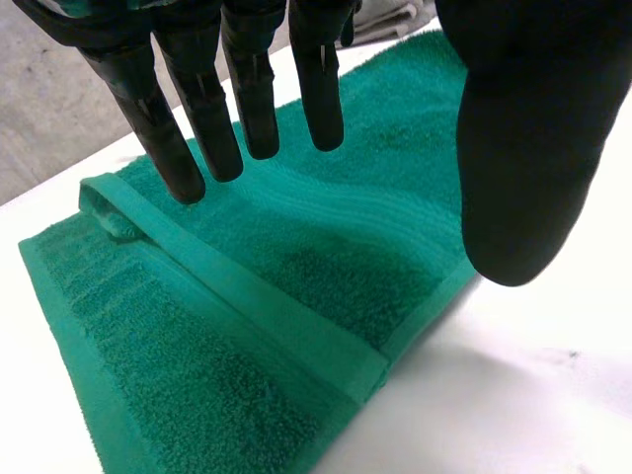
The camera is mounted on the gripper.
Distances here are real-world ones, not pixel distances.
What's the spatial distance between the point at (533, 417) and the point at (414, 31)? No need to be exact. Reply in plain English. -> I get 58 cm.
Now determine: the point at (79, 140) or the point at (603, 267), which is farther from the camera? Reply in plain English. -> The point at (79, 140) is further away.
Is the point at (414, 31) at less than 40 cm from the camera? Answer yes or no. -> No.
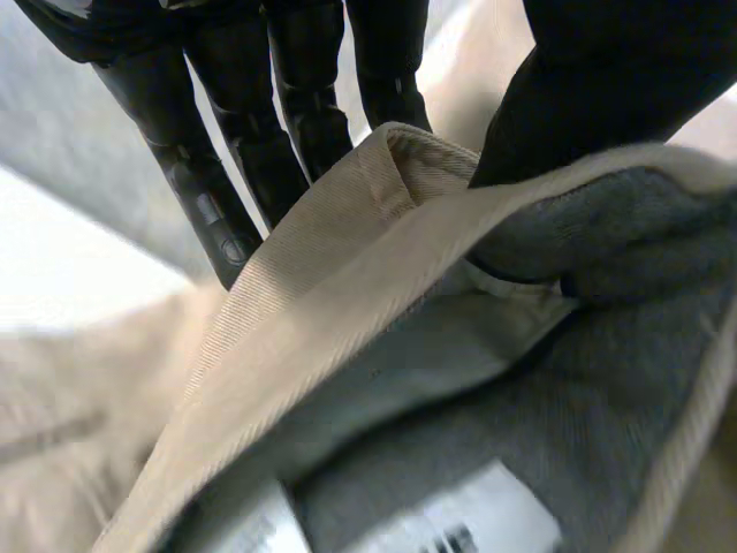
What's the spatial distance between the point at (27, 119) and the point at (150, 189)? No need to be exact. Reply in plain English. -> I get 13 cm.
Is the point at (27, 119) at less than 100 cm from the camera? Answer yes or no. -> Yes.
